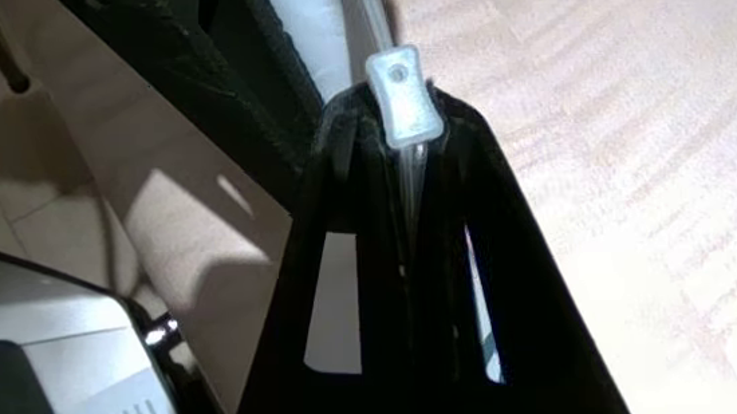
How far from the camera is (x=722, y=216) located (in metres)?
0.26

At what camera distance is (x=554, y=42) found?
26.6 cm

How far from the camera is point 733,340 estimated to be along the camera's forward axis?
257 mm

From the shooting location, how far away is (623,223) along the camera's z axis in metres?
0.26

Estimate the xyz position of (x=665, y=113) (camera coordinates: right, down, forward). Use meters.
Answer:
(0.090, -0.029, 0.266)

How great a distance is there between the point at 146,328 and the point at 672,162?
611 mm

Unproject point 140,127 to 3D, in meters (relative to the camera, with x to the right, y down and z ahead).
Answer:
(-0.069, -0.024, 0.255)

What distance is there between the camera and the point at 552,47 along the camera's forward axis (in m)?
0.27

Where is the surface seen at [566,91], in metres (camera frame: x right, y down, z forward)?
(0.060, -0.036, 0.264)

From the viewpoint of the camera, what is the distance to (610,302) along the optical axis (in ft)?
0.84

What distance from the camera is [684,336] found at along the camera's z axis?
0.26m

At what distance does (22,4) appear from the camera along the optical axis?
265 millimetres

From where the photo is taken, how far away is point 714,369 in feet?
0.84
